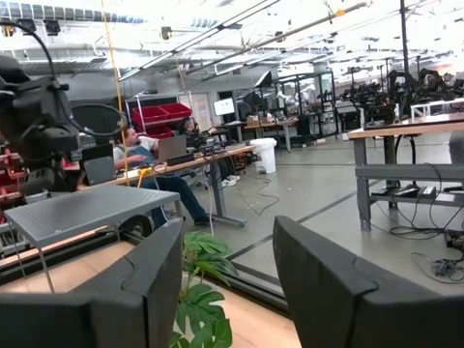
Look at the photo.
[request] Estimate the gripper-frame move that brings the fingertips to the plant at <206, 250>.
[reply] Right: 0.1 centimeters / down: 15.1 centimeters / forward: 21.3 centimeters
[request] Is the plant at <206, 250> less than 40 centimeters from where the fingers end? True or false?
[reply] True
